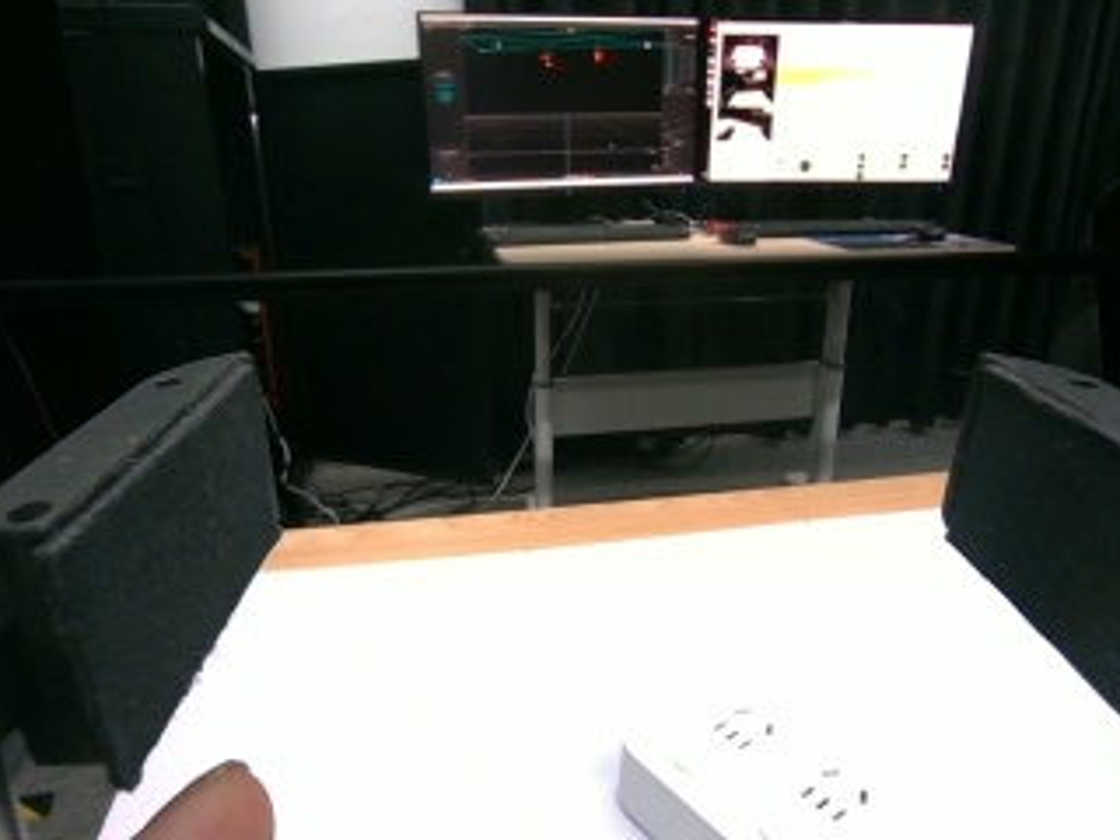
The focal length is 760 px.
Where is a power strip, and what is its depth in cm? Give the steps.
Location: (729, 778)
Edges: (621, 773), (859, 773)
Apparent span = 859 - 621 = 238 px
True span ≈ 9.1 cm
Distance from the camera = focal length × true span / apparent span = 760 × 9.1 / 238 = 29.1 cm
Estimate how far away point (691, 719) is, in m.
0.318
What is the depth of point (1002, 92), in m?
2.277
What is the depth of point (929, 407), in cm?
260.7
